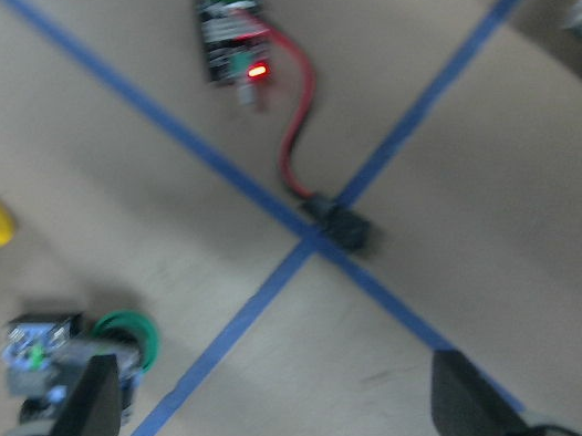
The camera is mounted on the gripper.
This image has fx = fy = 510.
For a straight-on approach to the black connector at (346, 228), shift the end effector 4.8 cm to the right and 1.9 cm up.
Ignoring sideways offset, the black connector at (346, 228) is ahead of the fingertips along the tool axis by 11.6 cm.
